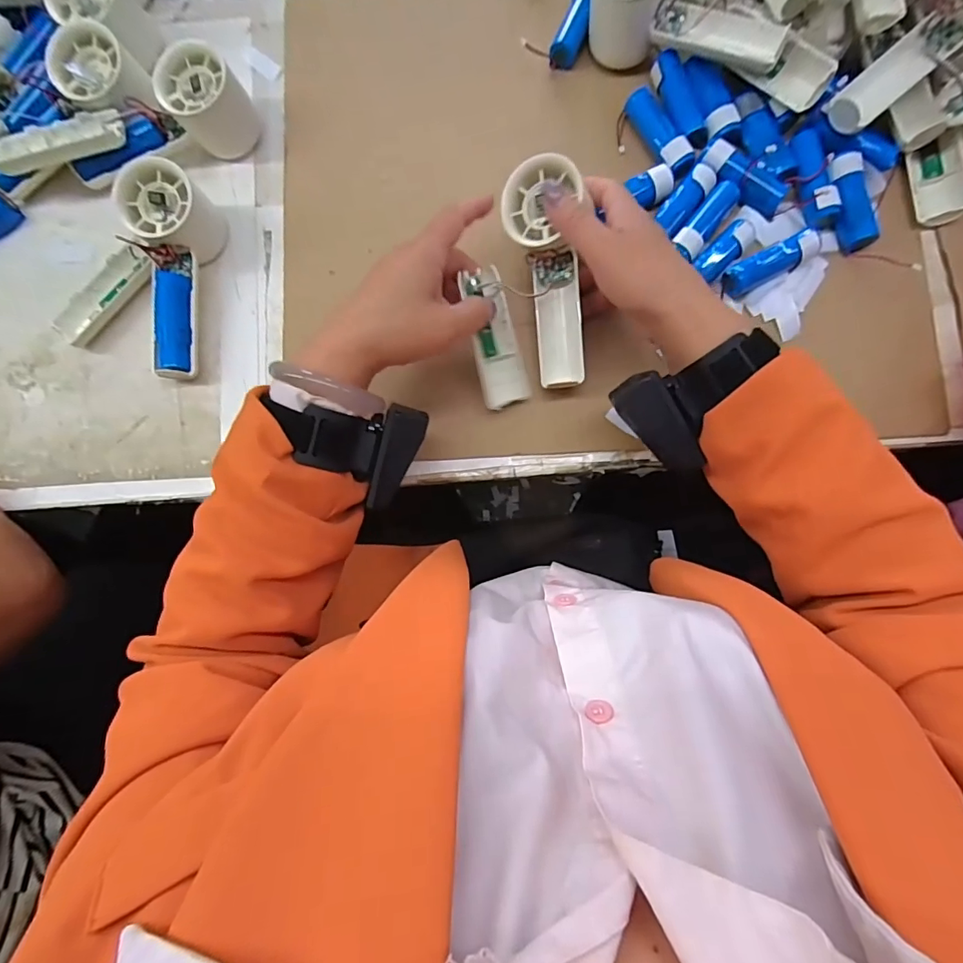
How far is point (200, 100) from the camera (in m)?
0.36
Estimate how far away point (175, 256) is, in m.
0.35
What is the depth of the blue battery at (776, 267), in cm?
37.5
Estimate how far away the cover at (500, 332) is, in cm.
35.8
